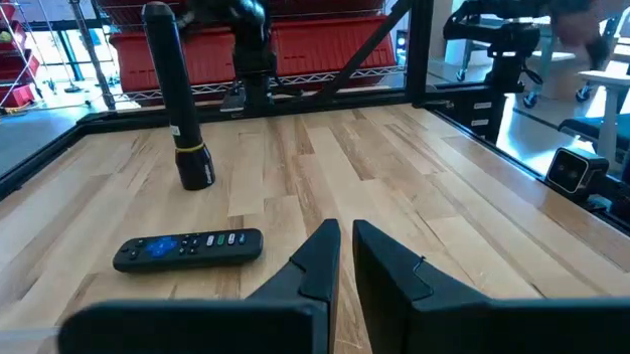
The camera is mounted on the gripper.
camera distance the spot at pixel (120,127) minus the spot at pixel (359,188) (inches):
12.1
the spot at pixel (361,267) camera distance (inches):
3.5
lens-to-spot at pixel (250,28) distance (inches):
23.2
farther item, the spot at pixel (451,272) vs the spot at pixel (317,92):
spot at pixel (317,92)
